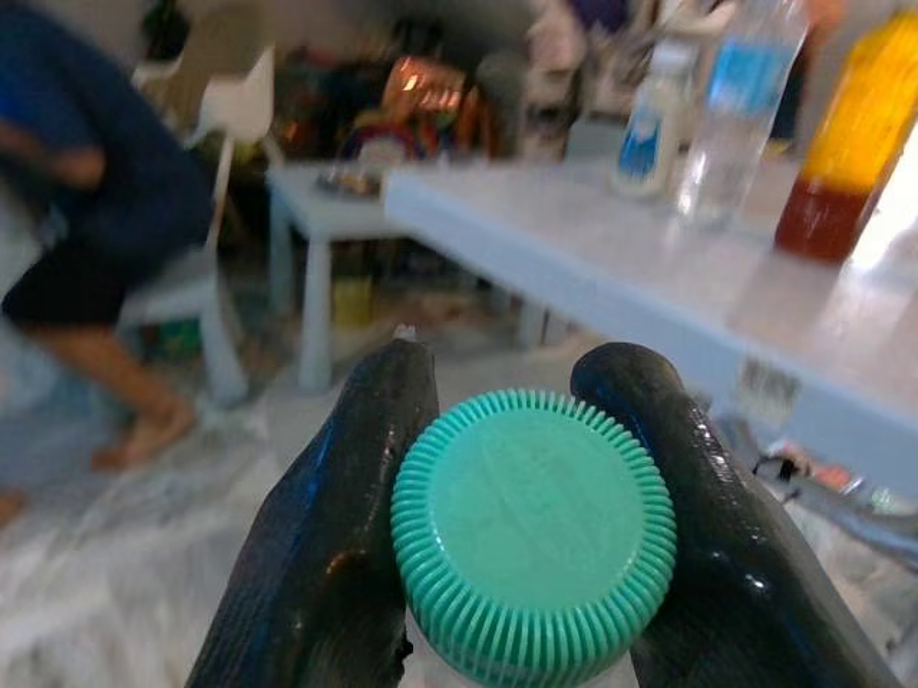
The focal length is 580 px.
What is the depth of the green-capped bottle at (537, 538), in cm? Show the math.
Actual size ≈ 3.0 cm
Edges: (393, 538), (674, 538)
Size in the image = 674 - 393 = 281 px
Distance from the camera = focal length × actual size / size in the image = 580 × 3.0 / 281 = 6.2 cm
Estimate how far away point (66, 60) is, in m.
0.973
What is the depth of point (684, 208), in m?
0.508
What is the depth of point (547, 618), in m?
0.058
